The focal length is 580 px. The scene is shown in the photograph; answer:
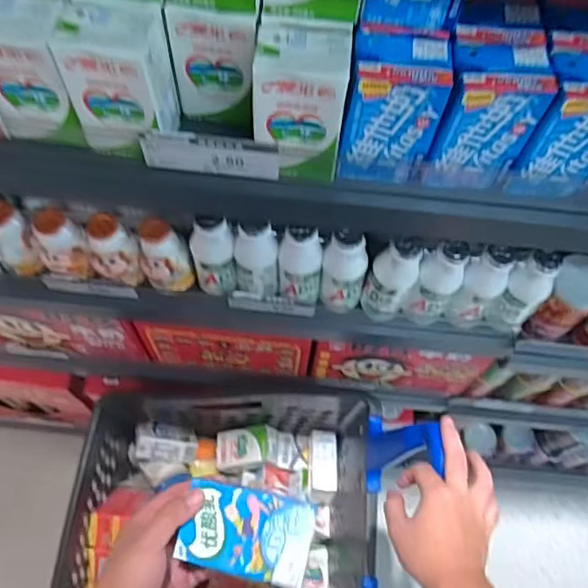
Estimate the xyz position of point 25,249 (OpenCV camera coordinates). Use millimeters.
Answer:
(-301, -50, 659)

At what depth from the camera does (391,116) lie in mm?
408

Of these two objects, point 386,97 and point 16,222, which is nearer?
point 386,97

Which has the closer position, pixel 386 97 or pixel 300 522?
pixel 386 97

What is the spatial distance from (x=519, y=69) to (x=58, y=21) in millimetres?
303

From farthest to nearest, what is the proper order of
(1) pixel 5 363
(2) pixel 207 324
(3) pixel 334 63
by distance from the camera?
(1) pixel 5 363, (2) pixel 207 324, (3) pixel 334 63

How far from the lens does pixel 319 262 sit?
2.091ft

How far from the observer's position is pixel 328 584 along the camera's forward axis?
921 millimetres

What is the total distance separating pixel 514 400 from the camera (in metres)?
0.96

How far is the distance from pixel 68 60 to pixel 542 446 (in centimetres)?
108.9

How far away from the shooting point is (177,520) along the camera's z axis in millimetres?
466

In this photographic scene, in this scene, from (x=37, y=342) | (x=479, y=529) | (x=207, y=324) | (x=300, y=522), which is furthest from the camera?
(x=37, y=342)

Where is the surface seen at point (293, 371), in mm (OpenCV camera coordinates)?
(-1, 124, 924)

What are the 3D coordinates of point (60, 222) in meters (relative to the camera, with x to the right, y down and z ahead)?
(-0.253, -0.078, 0.636)

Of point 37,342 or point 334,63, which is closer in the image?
point 334,63

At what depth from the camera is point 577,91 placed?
376mm

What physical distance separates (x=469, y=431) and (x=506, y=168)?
85.4 centimetres

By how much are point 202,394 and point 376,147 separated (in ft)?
2.37

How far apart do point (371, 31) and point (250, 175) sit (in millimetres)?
138

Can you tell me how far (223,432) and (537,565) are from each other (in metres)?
0.78

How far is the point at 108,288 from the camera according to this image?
69.6 centimetres

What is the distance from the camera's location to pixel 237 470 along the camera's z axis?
1.04m

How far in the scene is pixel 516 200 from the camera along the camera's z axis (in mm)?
477
